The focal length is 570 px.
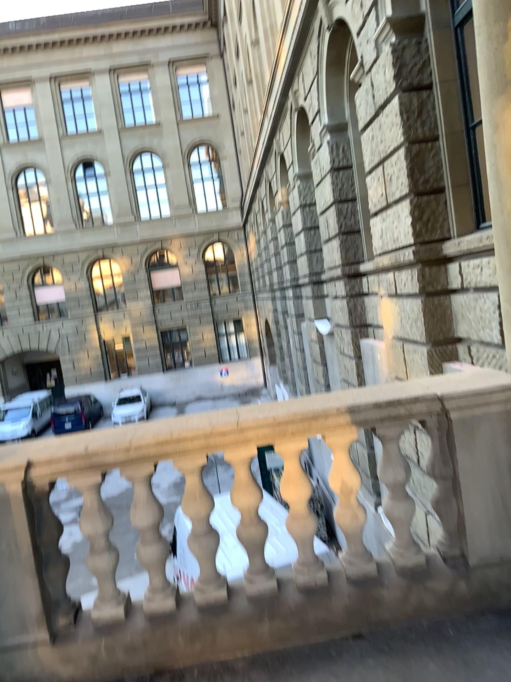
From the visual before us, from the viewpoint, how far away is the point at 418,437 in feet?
8.38

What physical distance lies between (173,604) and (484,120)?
2.55 m

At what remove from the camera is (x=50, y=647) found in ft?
7.87

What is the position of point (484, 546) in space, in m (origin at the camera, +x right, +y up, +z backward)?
(1.01, -0.93, -2.49)

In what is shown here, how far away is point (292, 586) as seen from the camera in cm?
249

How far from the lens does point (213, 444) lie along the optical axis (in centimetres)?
240

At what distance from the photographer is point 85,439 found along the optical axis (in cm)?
246

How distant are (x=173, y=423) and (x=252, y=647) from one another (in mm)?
1014

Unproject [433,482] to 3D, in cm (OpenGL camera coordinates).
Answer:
(82, -68, -258)

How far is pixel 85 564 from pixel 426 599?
152 cm

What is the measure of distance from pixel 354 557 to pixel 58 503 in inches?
52.2

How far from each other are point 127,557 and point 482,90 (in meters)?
2.61

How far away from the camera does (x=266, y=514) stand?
2541 millimetres

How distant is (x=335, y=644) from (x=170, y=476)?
99 cm

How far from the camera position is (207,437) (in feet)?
7.84

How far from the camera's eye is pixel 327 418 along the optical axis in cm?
242

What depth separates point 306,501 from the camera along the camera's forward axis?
251cm

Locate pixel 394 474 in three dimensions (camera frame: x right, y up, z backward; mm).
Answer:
(629, -633, -2555)
